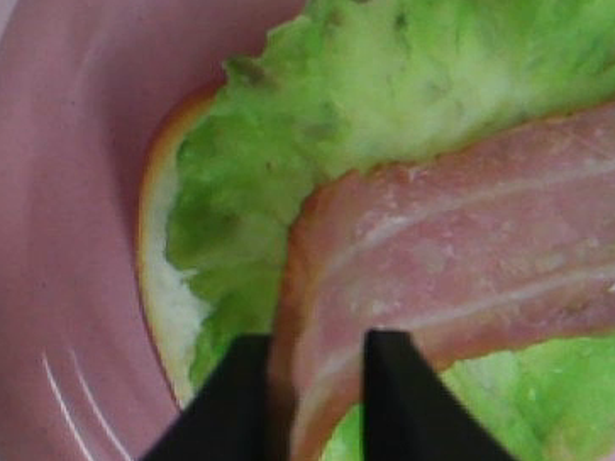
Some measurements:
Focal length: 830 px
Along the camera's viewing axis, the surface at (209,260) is 149 millimeters out.
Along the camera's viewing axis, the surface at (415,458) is 86 millimeters out.
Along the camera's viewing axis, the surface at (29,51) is 146 millimeters out.
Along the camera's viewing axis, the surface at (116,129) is 162 millimeters out.
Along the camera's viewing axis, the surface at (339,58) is 148 millimeters out.
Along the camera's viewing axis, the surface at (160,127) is 154 millimeters out.
